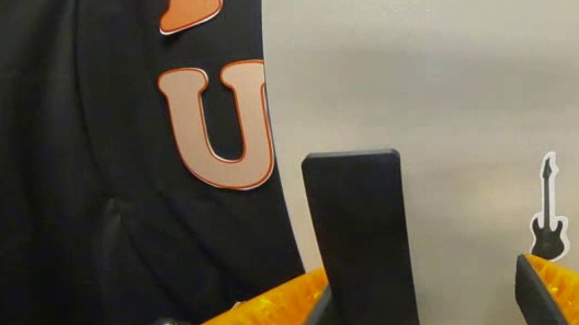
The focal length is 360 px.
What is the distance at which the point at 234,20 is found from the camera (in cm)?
58.2

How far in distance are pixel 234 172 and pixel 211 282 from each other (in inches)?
13.28

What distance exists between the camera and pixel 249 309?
122 millimetres

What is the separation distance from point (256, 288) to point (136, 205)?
0.347 meters

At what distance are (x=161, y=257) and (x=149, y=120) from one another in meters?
0.365

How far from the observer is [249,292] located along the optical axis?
2.421 ft

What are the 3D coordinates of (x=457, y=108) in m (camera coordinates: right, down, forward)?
(0.063, -0.023, 0.123)

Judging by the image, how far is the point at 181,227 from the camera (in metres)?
0.763

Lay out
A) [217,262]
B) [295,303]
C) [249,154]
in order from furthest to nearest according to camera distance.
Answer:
[217,262] > [249,154] > [295,303]

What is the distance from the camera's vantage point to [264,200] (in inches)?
25.20

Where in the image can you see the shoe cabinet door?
(513, 90)

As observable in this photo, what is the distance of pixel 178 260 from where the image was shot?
800 millimetres

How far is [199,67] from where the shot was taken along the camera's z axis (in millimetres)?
627

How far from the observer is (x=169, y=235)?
78.7 cm

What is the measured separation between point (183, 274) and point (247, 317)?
0.775 m

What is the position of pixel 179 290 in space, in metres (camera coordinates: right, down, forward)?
(-0.310, 0.365, 0.836)

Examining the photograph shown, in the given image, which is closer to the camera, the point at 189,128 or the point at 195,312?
the point at 189,128

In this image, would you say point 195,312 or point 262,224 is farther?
point 195,312
